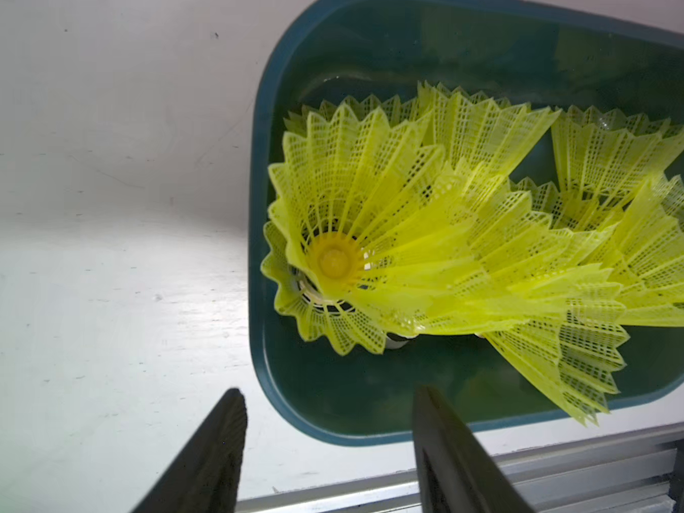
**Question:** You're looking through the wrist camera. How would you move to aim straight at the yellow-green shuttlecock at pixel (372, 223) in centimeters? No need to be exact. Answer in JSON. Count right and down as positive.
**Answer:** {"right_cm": 2, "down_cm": -2}

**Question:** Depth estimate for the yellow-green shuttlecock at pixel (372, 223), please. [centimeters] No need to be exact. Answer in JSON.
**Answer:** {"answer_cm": 14}

